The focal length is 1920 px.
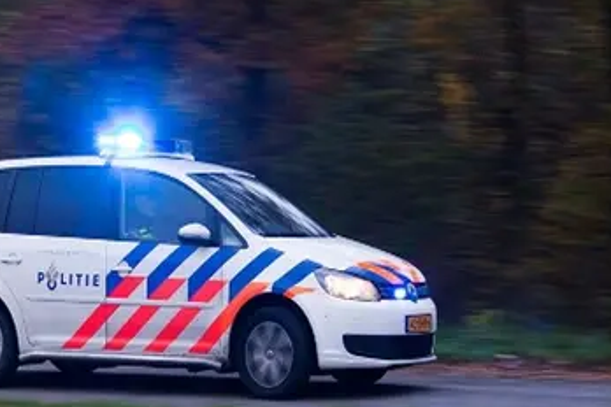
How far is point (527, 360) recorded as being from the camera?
1874 centimetres

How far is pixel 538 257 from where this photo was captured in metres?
21.2

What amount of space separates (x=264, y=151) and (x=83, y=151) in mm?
2241

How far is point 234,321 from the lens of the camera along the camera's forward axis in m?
14.6

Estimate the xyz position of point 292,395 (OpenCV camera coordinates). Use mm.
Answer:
(-99, 1446, 14469)

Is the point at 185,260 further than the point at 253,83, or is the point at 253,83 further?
the point at 253,83

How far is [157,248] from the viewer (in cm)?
1489

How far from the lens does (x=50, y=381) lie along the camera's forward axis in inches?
636

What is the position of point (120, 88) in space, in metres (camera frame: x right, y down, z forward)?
(-2.08, -1.29, 21.65)

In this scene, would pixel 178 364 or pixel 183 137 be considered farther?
pixel 183 137

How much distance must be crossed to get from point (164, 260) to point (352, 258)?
57.2 inches

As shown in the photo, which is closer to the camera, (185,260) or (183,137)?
(185,260)

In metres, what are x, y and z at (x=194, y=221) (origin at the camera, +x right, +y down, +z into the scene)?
(-0.86, 0.14, 14.85)

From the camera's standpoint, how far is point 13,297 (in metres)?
15.4

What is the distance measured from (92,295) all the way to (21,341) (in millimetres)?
754

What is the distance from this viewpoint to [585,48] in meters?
20.9

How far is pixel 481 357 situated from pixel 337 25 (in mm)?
4590

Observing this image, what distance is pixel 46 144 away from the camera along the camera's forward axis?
2261cm

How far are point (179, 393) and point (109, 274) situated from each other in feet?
3.55

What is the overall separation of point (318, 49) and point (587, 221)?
3.49 metres

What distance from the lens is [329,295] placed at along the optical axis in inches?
565
